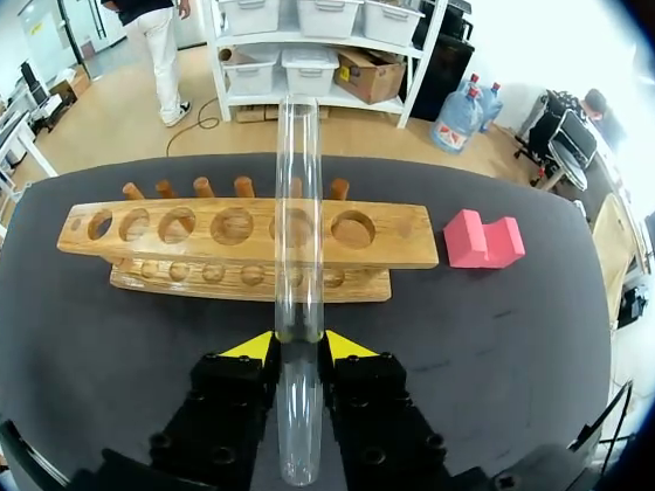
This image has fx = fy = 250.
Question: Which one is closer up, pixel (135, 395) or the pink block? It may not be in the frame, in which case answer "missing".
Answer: Pixel (135, 395)

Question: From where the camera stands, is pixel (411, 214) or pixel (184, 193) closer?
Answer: Pixel (411, 214)

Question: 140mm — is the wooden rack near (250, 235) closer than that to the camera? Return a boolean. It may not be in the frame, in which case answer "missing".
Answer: True

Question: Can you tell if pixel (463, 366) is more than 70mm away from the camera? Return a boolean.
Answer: True

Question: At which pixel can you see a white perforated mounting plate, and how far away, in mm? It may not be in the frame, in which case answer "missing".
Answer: missing

